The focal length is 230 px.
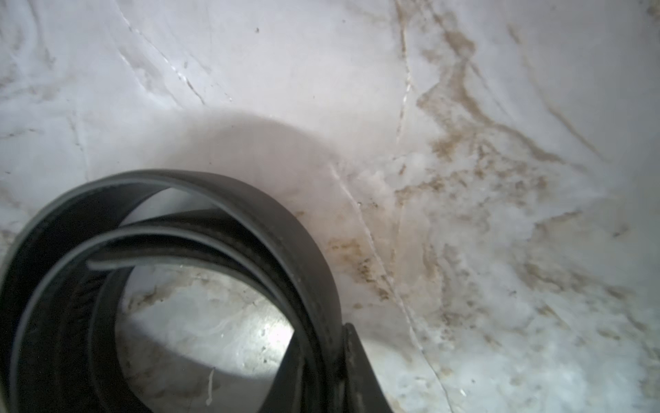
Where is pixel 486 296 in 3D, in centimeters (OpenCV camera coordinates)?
(7.0, 3.7, 10.0)

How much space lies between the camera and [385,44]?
0.312 feet

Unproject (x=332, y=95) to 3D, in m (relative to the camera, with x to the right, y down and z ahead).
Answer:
(0.003, -0.044, 0.099)

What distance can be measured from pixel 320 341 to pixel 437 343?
62 mm

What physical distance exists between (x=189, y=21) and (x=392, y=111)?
0.10m

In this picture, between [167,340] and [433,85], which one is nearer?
[433,85]

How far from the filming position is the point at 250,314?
110 millimetres

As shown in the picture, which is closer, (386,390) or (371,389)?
(371,389)

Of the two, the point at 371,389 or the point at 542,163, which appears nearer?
the point at 371,389

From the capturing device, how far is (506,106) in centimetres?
9.3

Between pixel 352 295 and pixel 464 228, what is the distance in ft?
0.18

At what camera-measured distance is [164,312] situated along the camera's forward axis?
0.376 feet

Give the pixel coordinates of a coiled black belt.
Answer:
[178,200]

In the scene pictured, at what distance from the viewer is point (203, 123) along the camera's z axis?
0.10 meters

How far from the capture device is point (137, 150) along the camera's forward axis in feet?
0.36

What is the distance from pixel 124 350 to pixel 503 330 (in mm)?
182

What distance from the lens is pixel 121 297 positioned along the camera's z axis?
0.12 m

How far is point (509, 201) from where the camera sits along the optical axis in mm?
96
